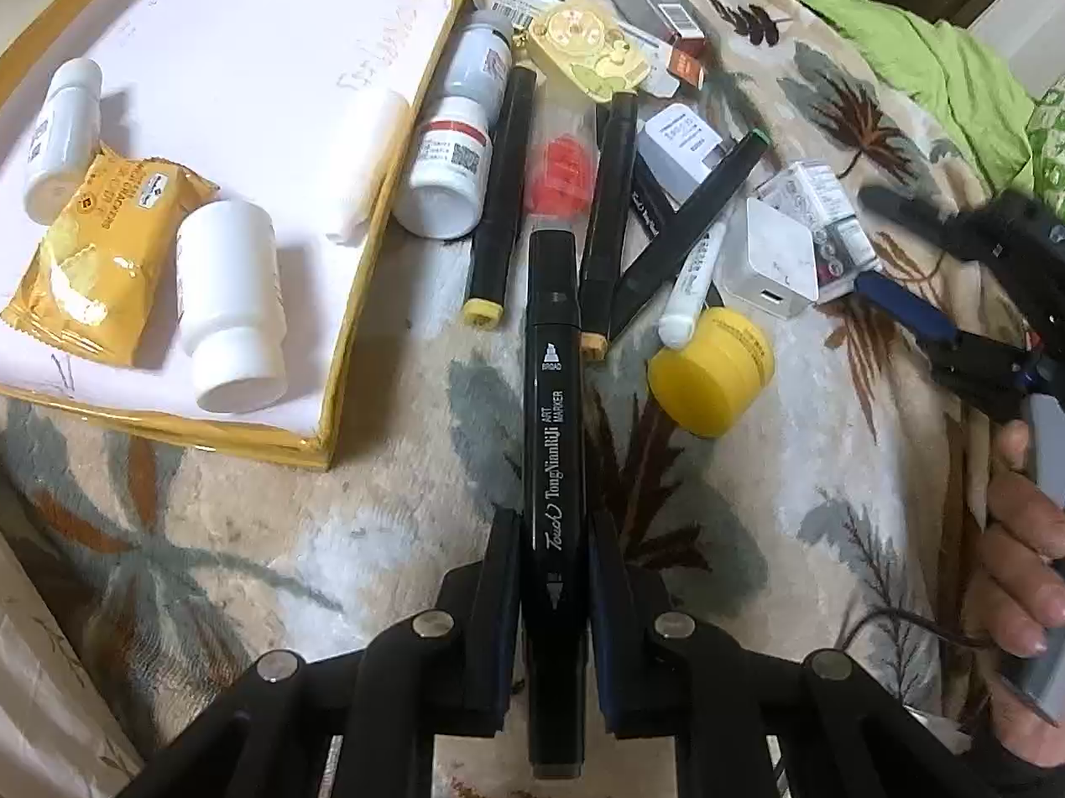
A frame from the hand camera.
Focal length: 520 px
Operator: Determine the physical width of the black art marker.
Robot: Around 0.5in, I'd say.
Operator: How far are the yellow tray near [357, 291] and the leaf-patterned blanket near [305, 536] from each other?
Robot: Around 2.9in.
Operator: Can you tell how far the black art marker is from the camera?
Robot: Somewhere near 4.7in.
